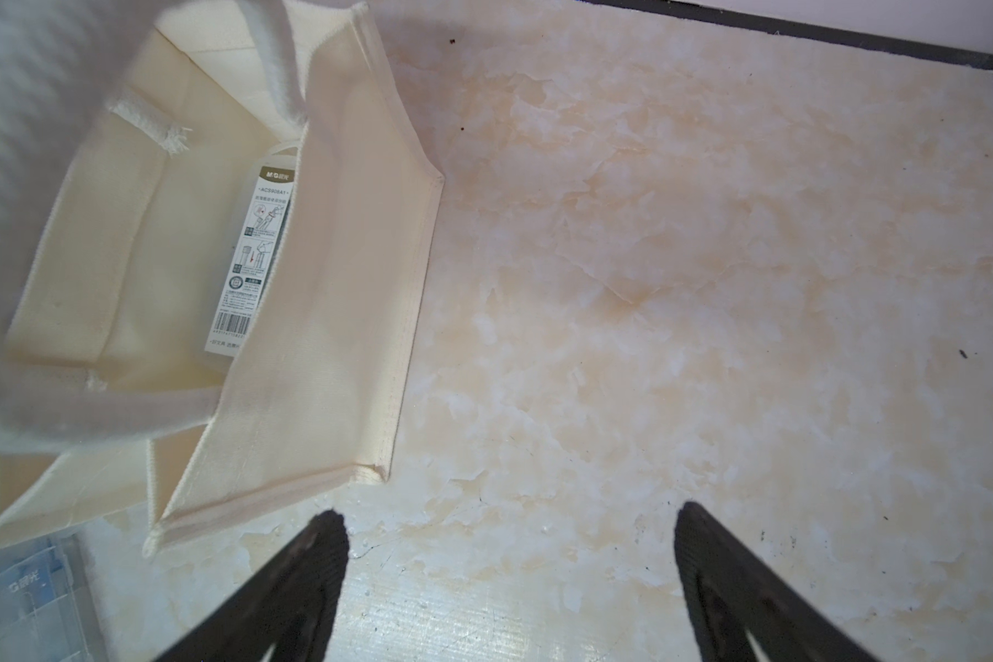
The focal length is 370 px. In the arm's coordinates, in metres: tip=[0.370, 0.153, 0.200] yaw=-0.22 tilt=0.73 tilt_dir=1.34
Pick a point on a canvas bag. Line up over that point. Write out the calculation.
Canvas bag: at (110, 315)
Spot straight below the gripper: (512, 464)
Gap right in the image ≈ -0.197 m
Gap up in the image ≈ 0.071 m
Image right, in the arm's axes = (cos(yaw), sin(yaw)) = (cos(-0.22), sin(-0.22)) = (0.976, -0.218)
Image up, in the arm's axes = (-sin(yaw), cos(yaw)) = (0.218, 0.976)
Move = gap right × image right + gap up × image up = -0.197 × (0.976, -0.218) + 0.071 × (0.218, 0.976) = (-0.177, 0.112) m
New position = tip + move = (0.370, 0.153) + (-0.177, 0.112) = (0.193, 0.265) m
Length of the move = √((-0.177)² + 0.112²) = 0.209 m
Lined up already (within 0.02 m)? 0.209 ≥ 0.02, so no
